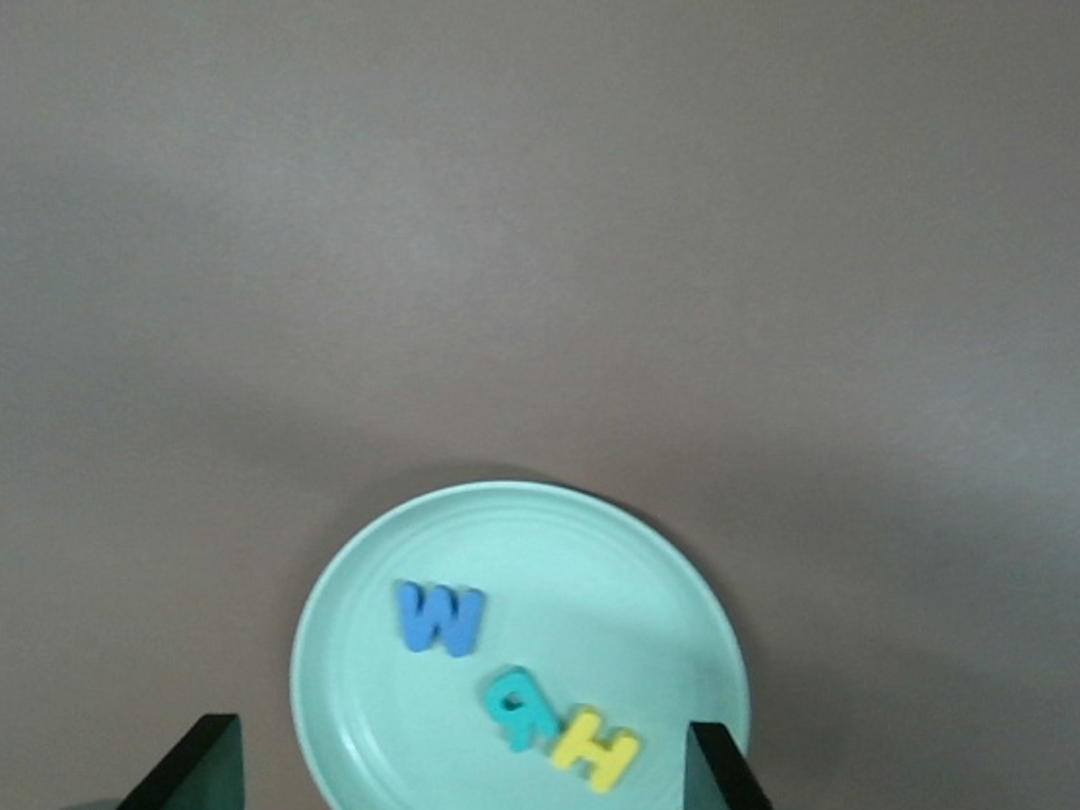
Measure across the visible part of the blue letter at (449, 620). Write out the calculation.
Real span ≈ 3.6 cm
Endpoints: (402, 616), (479, 624)
Apparent span = sqrt((479 - 402)^2 + (624 - 616)^2) = 77 px
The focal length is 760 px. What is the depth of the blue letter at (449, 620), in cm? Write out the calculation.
Distance from the camera = focal length * real span / apparent span = 760 * 3.6 / 77 = 35.5 cm
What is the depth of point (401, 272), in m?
0.331
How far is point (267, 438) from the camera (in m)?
0.353
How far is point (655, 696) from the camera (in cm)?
33.8
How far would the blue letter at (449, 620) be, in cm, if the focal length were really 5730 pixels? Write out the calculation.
Distance from the camera = focal length * real span / apparent span = 5730 * 3.6 / 77 = 267.9 cm
